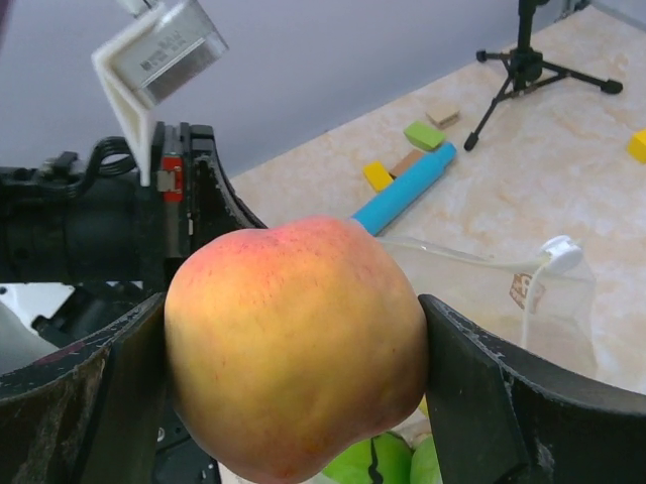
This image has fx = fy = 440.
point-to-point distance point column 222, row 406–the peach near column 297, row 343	2.3 centimetres
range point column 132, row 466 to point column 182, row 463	36.6 centimetres
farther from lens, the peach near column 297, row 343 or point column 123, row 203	point column 123, row 203
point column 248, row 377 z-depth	10.2 centimetres
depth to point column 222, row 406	10.3 centimetres
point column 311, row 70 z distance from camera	63.6 centimetres
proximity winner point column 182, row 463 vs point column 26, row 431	point column 26, row 431
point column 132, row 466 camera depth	10.3 centimetres
